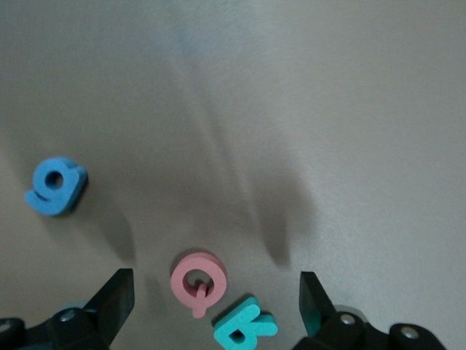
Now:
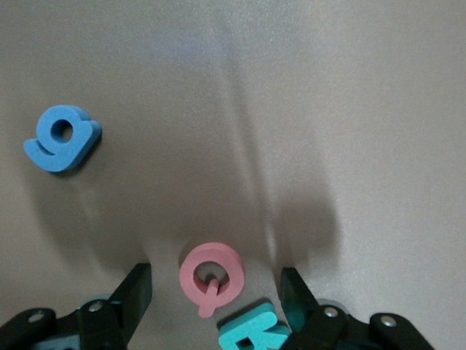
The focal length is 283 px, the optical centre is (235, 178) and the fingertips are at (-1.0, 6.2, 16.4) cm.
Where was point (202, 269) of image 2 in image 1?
[190, 276]
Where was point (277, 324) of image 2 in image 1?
[261, 314]
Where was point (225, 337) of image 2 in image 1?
[219, 331]
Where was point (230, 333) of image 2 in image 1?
[223, 328]
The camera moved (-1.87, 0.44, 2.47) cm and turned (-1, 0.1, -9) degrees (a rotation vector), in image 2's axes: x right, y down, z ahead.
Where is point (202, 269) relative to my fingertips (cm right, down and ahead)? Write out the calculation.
Same point in image 1: (190, 276)
Lens distortion: small
Without the rotation = (190, 276) rotated by (1, -0.1, 9) degrees = (175, 262)
Disparity in x = 175 - 202 = -27 px
Pixels from centre = 175 - 235 = -60 px
Depth = (focal length * move right - pixels from centre * move ahead) / disparity = (283 * (-1.87) - (-60) * 2.47) / (-27) = (-529.21 - (-148.2)) / (-27) = -381.01 / (-27) = 14.1 cm
Right of the camera = (x - centre x) * depth / focal length = (202 - 235) * 14.1 / 283 = -1.6 cm
Down from the camera = (y - centre y) * depth / focal length = (269 - 178) * 14.1 / 283 = 4.5 cm
Offset = (right, down, depth) - fingertips = (-1.6, 4.5, 14.1) - (-1.0, 6.2, 16.4) = (-0.6, -1.7, -2.3) cm
Would closing now pinch that exact spot? no
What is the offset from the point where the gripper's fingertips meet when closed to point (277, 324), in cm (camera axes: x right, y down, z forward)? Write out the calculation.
Same point in image 1: (261, 314)
Lens distortion: small
Without the rotation = (261, 314) rotated by (1, -0.1, 9) degrees = (239, 310)
Disparity in x = 239 - 277 = -38 px
Pixels from centre = 239 - 235 = 4 px
Depth = (focal length * move right - pixels from centre * move ahead) / disparity = (283 * (-1.87) - 4 * 2.47) / (-38) = (-529.21 - 9.88) / (-38) = -539.09 / (-38) = 14.2 cm
Right of the camera = (x - centre x) * depth / focal length = (277 - 235) * 14.2 / 283 = 2.1 cm
Down from the camera = (y - centre y) * depth / focal length = (324 - 178) * 14.2 / 283 = 7.3 cm
Offset = (right, down, depth) - fingertips = (2.1, 7.3, 14.2) - (-1.0, 6.2, 16.4) = (3.1, 1.1, -2.2) cm
Would closing now pinch that exact spot? maybe
